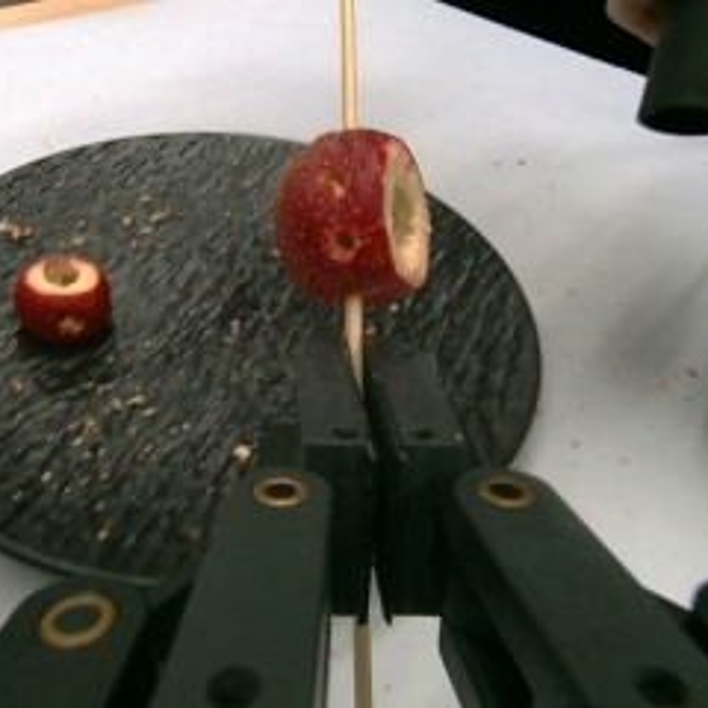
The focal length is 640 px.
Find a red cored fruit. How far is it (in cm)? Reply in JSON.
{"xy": [352, 199], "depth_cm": 8.1}
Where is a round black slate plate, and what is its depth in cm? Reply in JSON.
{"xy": [66, 446], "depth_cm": 17.1}
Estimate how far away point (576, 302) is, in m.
0.257
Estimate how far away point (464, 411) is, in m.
0.186
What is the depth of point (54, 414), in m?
0.179
